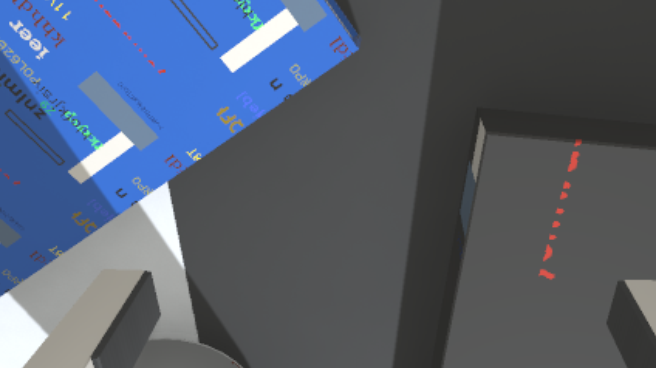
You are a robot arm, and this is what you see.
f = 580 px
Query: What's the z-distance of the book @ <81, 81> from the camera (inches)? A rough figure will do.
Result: 8 inches.
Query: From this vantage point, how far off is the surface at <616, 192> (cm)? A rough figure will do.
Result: 19 centimeters.
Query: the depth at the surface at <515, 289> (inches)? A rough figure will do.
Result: 8 inches.
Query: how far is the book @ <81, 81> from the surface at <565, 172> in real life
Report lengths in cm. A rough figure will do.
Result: 16 centimeters.
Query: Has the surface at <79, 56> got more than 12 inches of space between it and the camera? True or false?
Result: False.
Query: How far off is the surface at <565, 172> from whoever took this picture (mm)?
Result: 185 millimeters.
